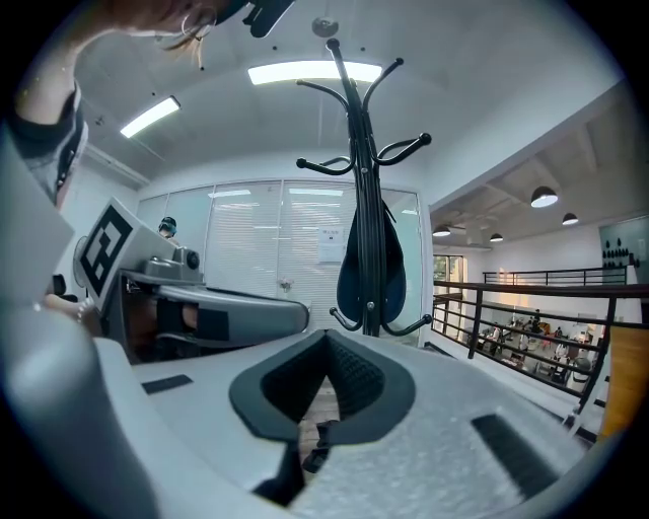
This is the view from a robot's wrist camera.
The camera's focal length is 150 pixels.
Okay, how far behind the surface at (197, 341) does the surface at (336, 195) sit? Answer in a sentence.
Depth-wise, the surface at (336, 195) exceeds the surface at (197, 341) by 193 cm.
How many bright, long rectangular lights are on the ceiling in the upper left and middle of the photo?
Two lights
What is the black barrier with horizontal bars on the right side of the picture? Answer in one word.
Railing
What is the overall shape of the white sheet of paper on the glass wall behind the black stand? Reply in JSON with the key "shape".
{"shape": "rectangle"}
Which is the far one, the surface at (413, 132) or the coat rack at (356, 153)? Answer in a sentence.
For the surface at (413, 132) versus the coat rack at (356, 153), the deeper object is the surface at (413, 132).
